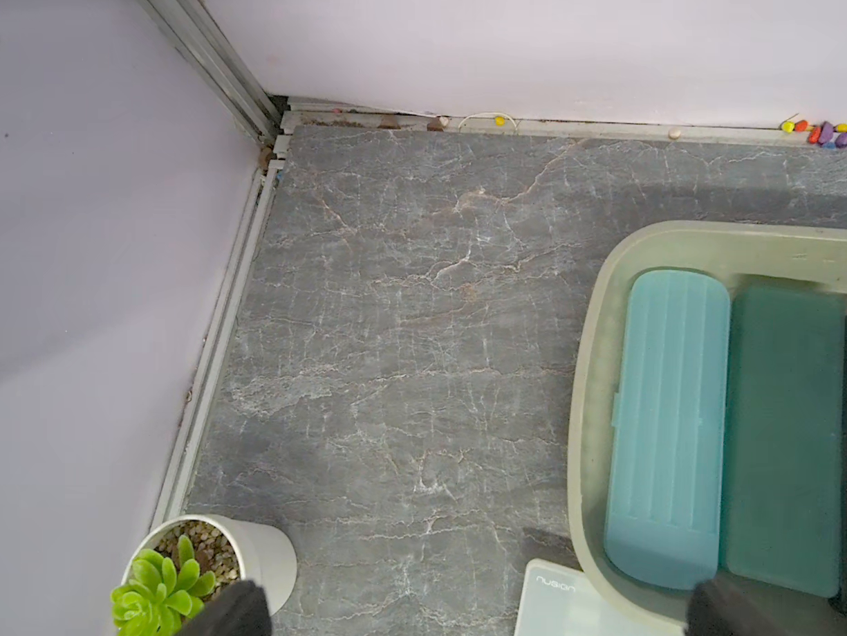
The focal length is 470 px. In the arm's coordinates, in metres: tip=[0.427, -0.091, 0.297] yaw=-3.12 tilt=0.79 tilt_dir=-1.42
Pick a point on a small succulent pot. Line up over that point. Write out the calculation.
Small succulent pot: pixel (209, 573)
Spot straight below the gripper: (516, 527)
Gap right in the picture ~ -0.192 m
Gap up in the picture ~ -0.022 m
Picture right, in the arm's axes = (cos(yaw), sin(yaw)) = (cos(-3.12), sin(-3.12)) = (-1.000, -0.022)
Picture up, in the arm's axes = (-sin(yaw), cos(yaw)) = (0.022, -1.000)
Move = gap right * picture right + gap up * picture up = -0.192 * (-1.000, -0.022) + (-0.022) * (0.022, -1.000) = (0.192, 0.026) m
Target = tip + move = (0.427, -0.091) + (0.192, 0.026) = (0.619, -0.065) m
Length of the move = sqrt(0.192**2 + 0.026**2) = 0.194 m
Already lined up (within 0.02 m)? 0.194 >= 0.02, so no
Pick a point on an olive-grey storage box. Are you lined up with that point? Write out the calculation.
Olive-grey storage box: pixel (589, 334)
Spot straight below the gripper: (516, 527)
Gap right in the picture ~ 0.059 m
Gap up in the picture ~ 0.123 m
Picture right, in the arm's axes = (cos(yaw), sin(yaw)) = (cos(-3.12), sin(-3.12)) = (-1.000, -0.022)
Picture up, in the arm's axes = (-sin(yaw), cos(yaw)) = (0.022, -1.000)
Move = gap right * picture right + gap up * picture up = 0.059 * (-1.000, -0.022) + 0.123 * (0.022, -1.000) = (-0.056, -0.124) m
Target = tip + move = (0.427, -0.091) + (-0.056, -0.124) = (0.371, -0.215) m
Length of the move = sqrt((-0.056)**2 + (-0.124)**2) = 0.136 m
Lined up (within 0.02 m)? 0.136 >= 0.02, so no
